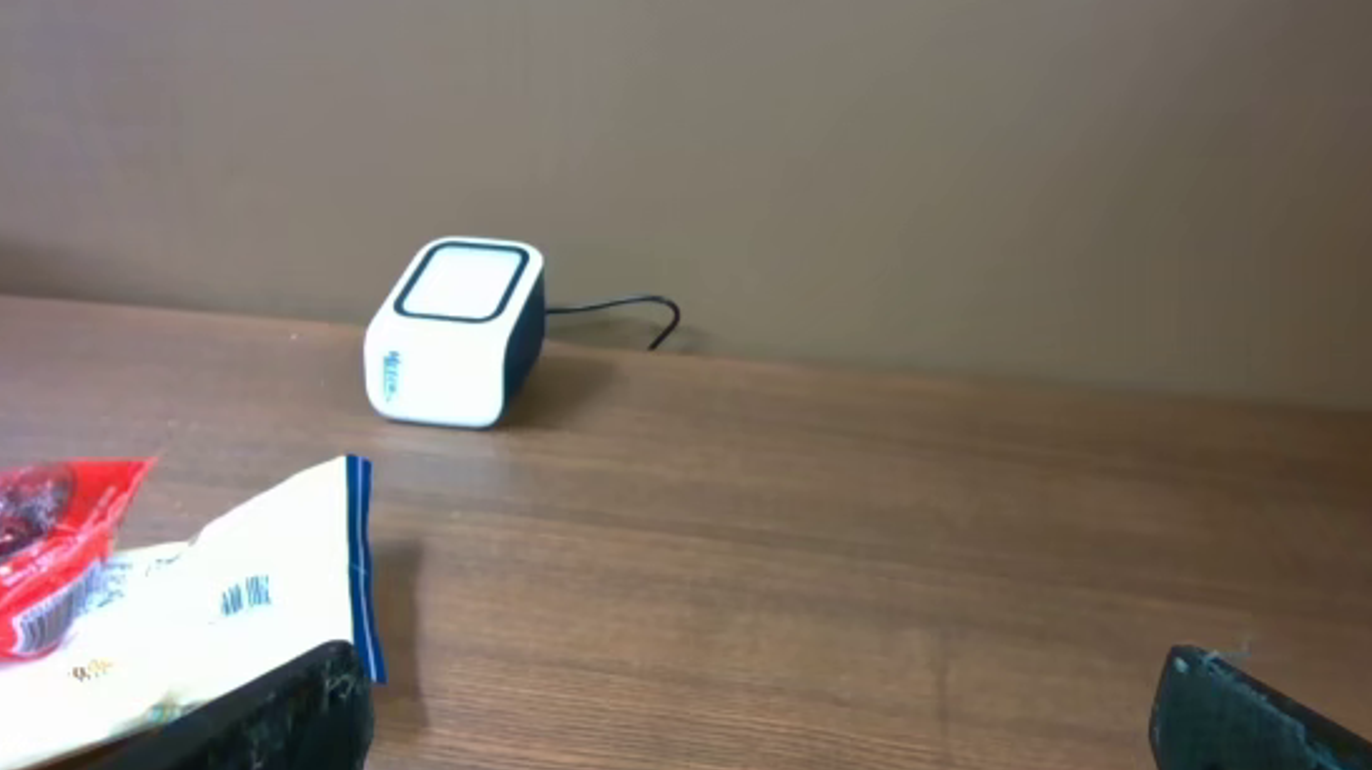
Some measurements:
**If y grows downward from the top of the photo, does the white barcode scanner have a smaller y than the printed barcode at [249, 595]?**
Yes.

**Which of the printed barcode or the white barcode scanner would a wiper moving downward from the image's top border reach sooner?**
The white barcode scanner.

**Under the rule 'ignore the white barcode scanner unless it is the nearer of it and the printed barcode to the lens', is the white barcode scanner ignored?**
Yes.

